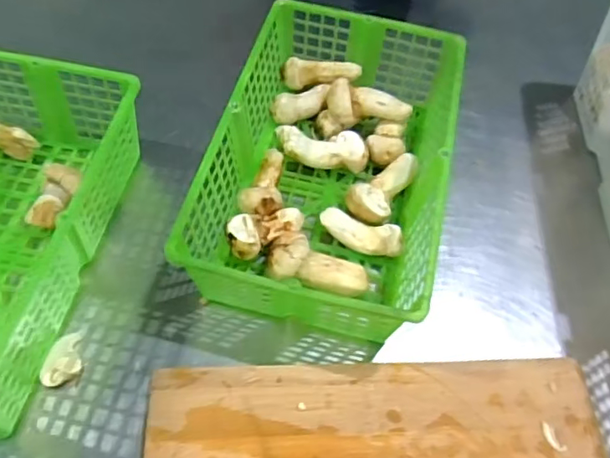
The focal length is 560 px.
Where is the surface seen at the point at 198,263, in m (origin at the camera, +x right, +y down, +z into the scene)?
(-0.083, 0.027, 0.438)

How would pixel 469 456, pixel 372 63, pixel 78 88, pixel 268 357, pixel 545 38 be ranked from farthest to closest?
1. pixel 545 38
2. pixel 372 63
3. pixel 78 88
4. pixel 268 357
5. pixel 469 456

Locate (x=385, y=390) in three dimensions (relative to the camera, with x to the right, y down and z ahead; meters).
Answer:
(0.069, 0.139, 0.481)

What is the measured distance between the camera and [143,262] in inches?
21.75

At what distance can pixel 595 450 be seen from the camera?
0.46 metres

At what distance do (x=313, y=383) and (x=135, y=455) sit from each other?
0.510 feet

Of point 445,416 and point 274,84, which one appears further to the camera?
point 274,84

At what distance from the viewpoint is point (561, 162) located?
26.39 inches

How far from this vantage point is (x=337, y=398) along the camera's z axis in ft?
1.56

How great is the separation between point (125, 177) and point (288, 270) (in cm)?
21.0

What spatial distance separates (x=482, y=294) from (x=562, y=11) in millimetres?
475

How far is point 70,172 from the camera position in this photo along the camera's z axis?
21.57 inches

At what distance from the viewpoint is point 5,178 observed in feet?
1.96

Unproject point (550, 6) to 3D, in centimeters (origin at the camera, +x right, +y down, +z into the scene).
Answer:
(35.7, -32.4, 80.1)

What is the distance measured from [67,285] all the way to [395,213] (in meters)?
0.33

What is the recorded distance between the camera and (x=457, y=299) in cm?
55.7

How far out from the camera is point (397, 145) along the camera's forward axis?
608 millimetres

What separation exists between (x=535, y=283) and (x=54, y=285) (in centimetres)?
45.3

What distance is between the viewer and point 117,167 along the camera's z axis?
56.0 cm

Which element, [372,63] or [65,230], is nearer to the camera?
[65,230]

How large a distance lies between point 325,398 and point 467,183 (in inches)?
11.60

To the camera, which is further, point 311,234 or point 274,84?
point 274,84

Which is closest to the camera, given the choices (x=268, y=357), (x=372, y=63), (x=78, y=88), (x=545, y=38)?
(x=268, y=357)
